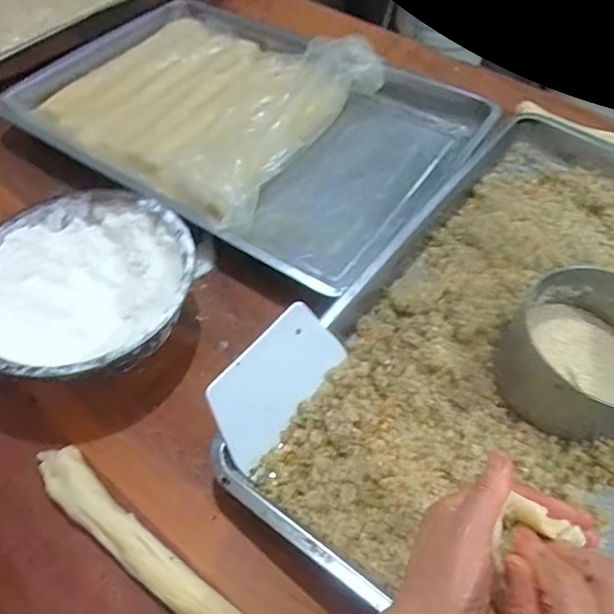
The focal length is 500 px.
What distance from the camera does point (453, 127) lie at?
713mm

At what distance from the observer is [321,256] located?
0.596 meters

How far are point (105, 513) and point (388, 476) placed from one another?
0.775 ft

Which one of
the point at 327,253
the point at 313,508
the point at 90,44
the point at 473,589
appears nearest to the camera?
the point at 473,589

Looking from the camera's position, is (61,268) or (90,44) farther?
(90,44)

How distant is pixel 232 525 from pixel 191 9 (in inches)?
31.47

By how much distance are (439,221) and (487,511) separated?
0.369 m

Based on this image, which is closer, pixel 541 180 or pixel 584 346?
pixel 584 346

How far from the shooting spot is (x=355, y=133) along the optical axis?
713 millimetres

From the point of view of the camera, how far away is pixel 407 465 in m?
0.414

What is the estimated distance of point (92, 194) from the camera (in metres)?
0.556

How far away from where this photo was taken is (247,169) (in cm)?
59.8

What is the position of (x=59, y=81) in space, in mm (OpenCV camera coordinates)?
(-357, -325, 745)

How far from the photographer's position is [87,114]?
72.0cm

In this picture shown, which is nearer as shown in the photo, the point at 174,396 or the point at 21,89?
the point at 174,396

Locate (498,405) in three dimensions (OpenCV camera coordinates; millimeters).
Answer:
(181, 93, 466)

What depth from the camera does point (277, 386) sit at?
44.8 centimetres

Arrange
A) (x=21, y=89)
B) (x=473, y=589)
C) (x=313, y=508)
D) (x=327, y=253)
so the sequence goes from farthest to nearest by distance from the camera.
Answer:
(x=21, y=89), (x=327, y=253), (x=313, y=508), (x=473, y=589)

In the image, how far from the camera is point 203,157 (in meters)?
0.577

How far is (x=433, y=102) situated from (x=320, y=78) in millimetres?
167

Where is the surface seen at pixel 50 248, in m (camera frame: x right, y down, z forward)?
(-0.273, -0.062, 0.535)

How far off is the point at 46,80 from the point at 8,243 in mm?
346

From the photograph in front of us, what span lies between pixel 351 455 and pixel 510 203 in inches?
13.72
